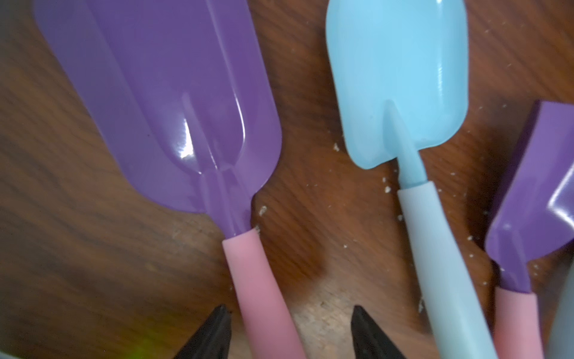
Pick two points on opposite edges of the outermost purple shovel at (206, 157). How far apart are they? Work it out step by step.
True size ≈ 7.3 cm
Edge pixels: (143, 195), (278, 116)
Apparent size = √((278 - 143)² + (195 - 116)²) = 156 px
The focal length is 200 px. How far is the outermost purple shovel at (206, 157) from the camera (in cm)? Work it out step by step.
Distance from the camera = focal length · true size / apparent size = 200 · 7.3 / 156 = 9.4 cm
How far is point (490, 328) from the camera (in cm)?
13.7
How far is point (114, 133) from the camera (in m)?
0.090
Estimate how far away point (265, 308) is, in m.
0.095
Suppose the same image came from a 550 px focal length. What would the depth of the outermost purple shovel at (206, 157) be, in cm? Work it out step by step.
Distance from the camera = focal length · true size / apparent size = 550 · 7.3 / 156 = 25.7 cm
